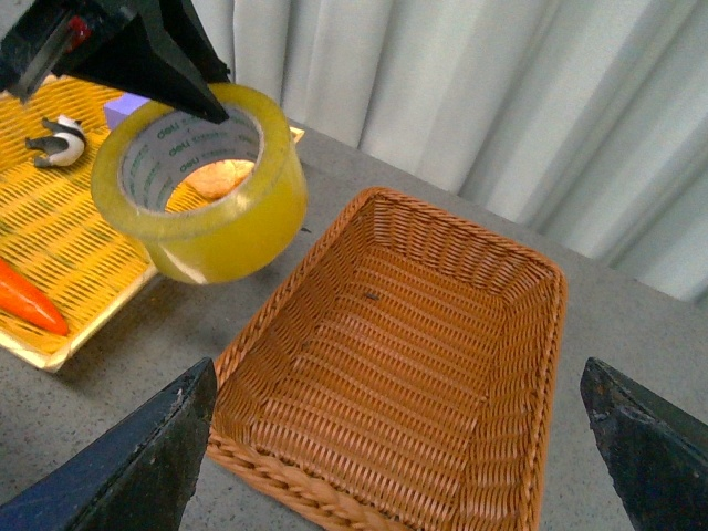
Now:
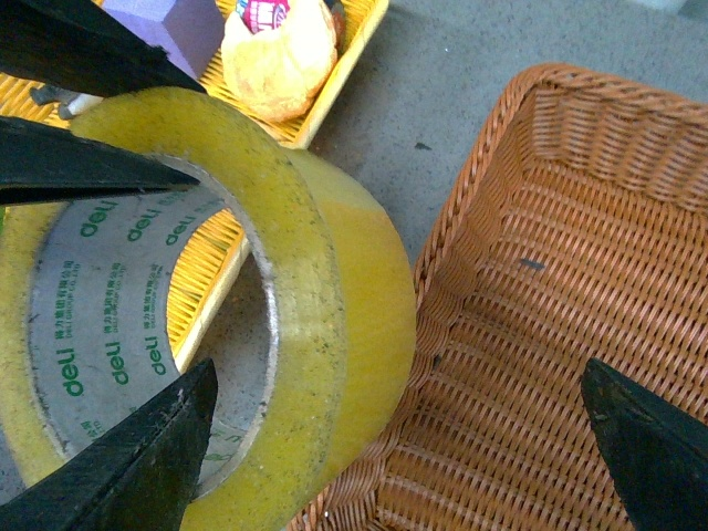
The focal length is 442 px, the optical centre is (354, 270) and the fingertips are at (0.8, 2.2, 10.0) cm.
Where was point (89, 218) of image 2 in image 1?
[165, 129]
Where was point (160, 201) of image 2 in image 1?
[194, 138]
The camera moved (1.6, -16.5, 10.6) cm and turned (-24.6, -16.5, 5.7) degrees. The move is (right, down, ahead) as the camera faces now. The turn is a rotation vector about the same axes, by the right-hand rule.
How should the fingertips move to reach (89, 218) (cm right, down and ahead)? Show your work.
Match in image 1: (165, 129)
Lens distortion: small
With the camera's turn undone = (165, 129) rotated by (24.6, 16.5, -5.7) degrees = (250, -85)
Parallax in y = -85 - 218 = -303 px
Pixels from centre = -85 - 270 = -355 px
Depth = (focal length * move down - pixels from centre * move ahead) / parallax = (442 * (-16.5) - (-355) * 10.6) / (-303) = (-7293 - (-3763)) / (-303) = -3530 / (-303) = 11.7 cm
Right of the camera = (x - centre x) * depth / focal length = (89 - 354) * 11.7 / 442 = -7.0 cm
Down from the camera = (y - centre y) * depth / focal length = (218 - 270) * 11.7 / 442 = -1.4 cm
Offset = (right, down, depth) - fingertips = (-7.0, -1.4, 11.7) - (0.8, 2.2, 10.0) = (-7.8, -3.6, 1.7) cm
If I closed now, would that point be between the fingertips? no
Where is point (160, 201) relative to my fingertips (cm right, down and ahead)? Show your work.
Match in image 1: (194, 138)
Lens distortion: small
With the camera's turn undone = (194, 138) rotated by (24.6, 16.5, -5.7) degrees = (283, -81)
Parallax in y = -81 - 201 = -282 px
Pixels from centre = -81 - 270 = -351 px
Depth = (focal length * move down - pixels from centre * move ahead) / parallax = (442 * (-16.5) - (-351) * 10.6) / (-282) = (-7293 - (-3720.6)) / (-282) = -3572.4 / (-282) = 12.7 cm
Right of the camera = (x - centre x) * depth / focal length = (160 - 354) * 12.7 / 442 = -5.6 cm
Down from the camera = (y - centre y) * depth / focal length = (201 - 270) * 12.7 / 442 = -2.0 cm
Offset = (right, down, depth) - fingertips = (-5.6, -2.0, 12.7) - (0.8, 2.2, 10.0) = (-6.4, -4.2, 2.7) cm
If I closed now, would that point be between the fingertips? no
